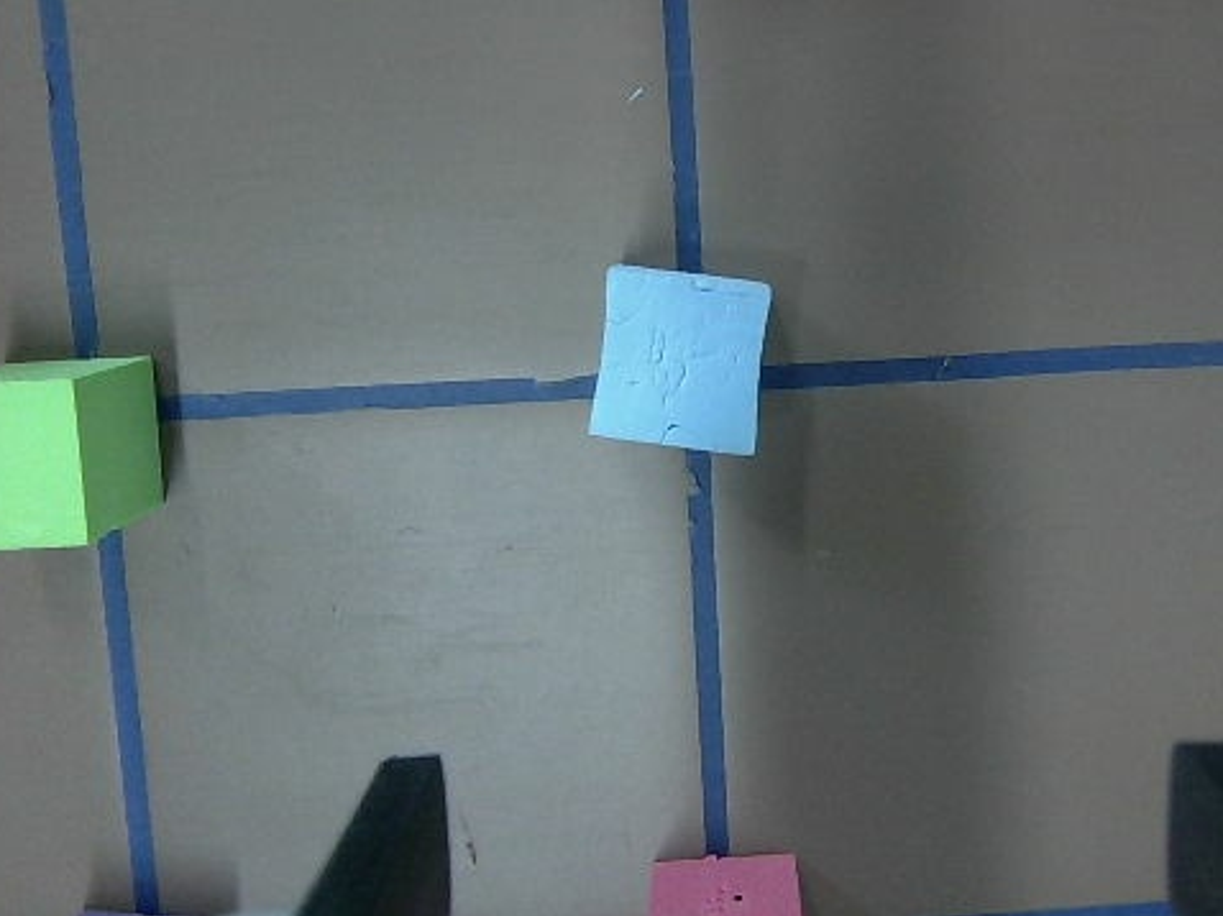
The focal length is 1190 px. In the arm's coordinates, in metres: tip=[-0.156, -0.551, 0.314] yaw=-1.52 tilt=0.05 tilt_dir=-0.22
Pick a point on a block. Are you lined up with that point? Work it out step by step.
Block: at (31, 454)
Where the gripper would land: (734, 445)
Offset right in the picture ≈ -0.246 m
Offset up in the picture ≈ 0.011 m
Picture right, in the arm's axes = (cos(yaw), sin(yaw)) = (cos(-1.52), sin(-1.52)) = (0.051, -0.999)
Picture up, in the arm's axes = (-sin(yaw), cos(yaw)) = (0.999, 0.051)
Move = offset right · picture right + offset up · picture up = -0.246 · (0.051, -0.999) + 0.011 · (0.999, 0.051) = (-0.002, 0.246) m
New position = tip + move = (-0.156, -0.551) + (-0.002, 0.246) = (-0.158, -0.305) m
Distance to move = √((-0.002)² + 0.246²) = 0.246 m
Lined up (within 0.02 m)? 0.246 ≥ 0.02, so no
